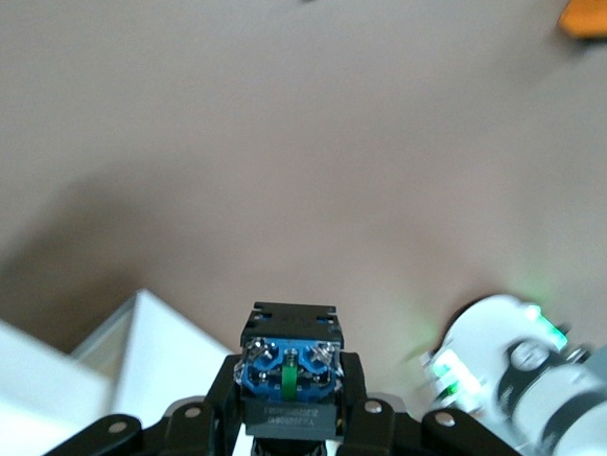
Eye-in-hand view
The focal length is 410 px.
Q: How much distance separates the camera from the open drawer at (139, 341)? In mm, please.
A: 382 mm, roughly.
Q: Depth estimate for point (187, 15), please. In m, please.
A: 0.379 m or so.
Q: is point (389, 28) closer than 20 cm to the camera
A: Nope.
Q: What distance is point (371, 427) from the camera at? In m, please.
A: Somewhere near 0.107 m.
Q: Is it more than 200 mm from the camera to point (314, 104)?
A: Yep.
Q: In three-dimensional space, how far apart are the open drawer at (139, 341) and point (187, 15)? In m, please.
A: My estimate is 0.308 m.
